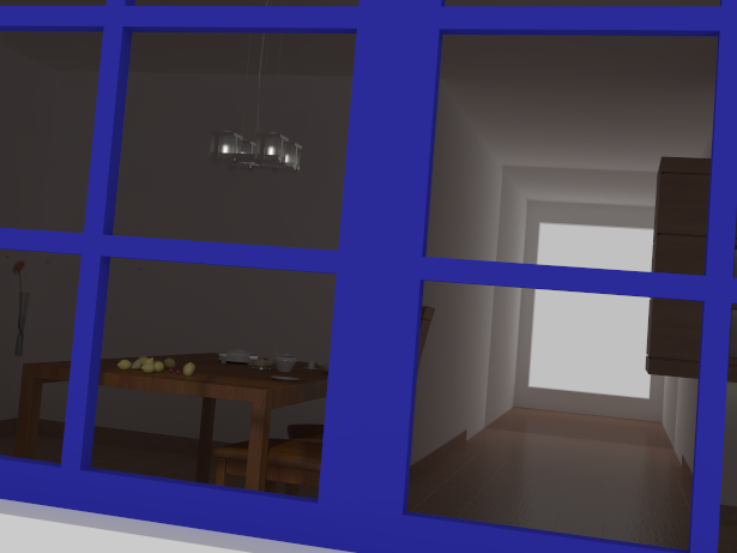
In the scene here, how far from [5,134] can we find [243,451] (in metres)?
3.77

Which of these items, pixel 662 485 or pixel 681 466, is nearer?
pixel 662 485

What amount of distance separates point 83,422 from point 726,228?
904 millimetres

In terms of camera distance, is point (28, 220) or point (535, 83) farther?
point (28, 220)

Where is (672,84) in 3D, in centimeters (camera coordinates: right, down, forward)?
(180, -114, 637)

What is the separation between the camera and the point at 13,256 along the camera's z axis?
6.90 metres

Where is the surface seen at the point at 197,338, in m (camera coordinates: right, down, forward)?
(-1.12, 0.41, 6.92)

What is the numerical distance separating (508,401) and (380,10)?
36.7 feet

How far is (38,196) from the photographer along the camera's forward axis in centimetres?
714

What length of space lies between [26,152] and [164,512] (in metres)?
5.94

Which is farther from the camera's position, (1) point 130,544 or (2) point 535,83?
(2) point 535,83

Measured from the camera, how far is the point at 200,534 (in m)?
1.43

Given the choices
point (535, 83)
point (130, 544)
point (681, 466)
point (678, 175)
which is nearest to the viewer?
point (130, 544)

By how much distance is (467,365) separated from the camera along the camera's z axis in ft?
28.8

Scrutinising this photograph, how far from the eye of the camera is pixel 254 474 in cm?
346

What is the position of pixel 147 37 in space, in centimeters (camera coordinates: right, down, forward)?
(-129, -140, 611)

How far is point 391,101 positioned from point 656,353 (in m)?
4.79

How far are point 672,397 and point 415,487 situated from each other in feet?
16.3

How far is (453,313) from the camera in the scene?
7830mm

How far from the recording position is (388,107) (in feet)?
4.69

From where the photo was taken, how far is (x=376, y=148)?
56.3 inches

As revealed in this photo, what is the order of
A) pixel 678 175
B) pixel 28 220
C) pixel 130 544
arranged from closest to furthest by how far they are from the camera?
pixel 130 544 < pixel 678 175 < pixel 28 220

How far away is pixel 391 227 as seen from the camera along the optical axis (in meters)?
1.42
